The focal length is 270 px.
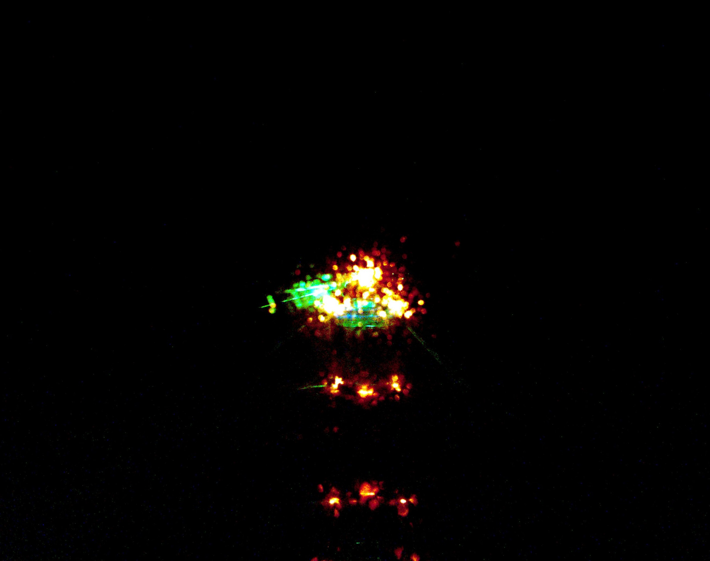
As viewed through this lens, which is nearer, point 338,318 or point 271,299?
point 338,318

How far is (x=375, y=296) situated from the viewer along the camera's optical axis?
6517 millimetres

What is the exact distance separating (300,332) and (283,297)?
13109mm

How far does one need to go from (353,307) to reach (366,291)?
50 centimetres

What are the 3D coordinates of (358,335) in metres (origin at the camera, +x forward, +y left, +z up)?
(6.43, 0.02, -1.36)

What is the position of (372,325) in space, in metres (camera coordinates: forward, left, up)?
(6.48, -0.30, -1.12)

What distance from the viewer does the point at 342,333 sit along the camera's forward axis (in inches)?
262

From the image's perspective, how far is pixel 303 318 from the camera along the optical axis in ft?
35.2

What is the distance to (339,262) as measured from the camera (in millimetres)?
6549

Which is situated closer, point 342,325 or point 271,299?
point 342,325

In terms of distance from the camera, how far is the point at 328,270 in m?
6.50

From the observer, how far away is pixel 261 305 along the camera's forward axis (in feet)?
50.5

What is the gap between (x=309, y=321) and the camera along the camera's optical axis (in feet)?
33.0

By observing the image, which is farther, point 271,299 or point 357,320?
point 271,299

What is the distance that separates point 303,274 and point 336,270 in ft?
79.3

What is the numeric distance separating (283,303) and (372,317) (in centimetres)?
1472

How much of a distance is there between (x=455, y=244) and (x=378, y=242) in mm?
21471

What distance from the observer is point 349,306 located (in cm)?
656

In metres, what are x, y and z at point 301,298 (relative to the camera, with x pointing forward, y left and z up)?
(25.96, 5.66, -1.84)

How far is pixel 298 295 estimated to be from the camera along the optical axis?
24520 millimetres

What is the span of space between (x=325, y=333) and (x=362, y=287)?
7.21 feet
